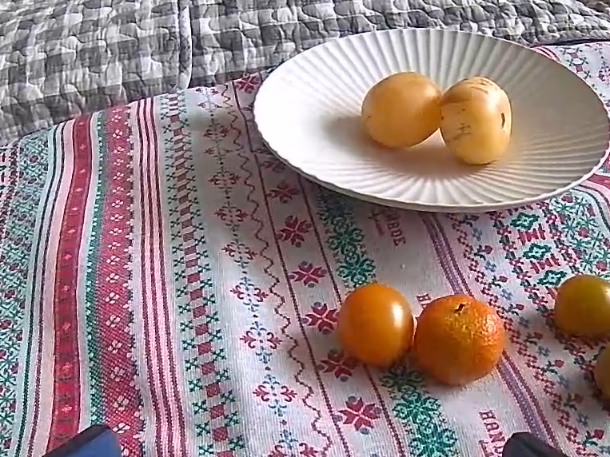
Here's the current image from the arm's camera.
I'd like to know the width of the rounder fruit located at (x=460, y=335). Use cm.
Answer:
Close to 4 cm.
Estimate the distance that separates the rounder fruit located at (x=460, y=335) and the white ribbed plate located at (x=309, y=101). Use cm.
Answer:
I'd say 20 cm.
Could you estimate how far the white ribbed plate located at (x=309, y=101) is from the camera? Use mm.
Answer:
About 369 mm.
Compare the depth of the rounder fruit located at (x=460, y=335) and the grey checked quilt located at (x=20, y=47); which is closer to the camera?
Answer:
The rounder fruit, I think.
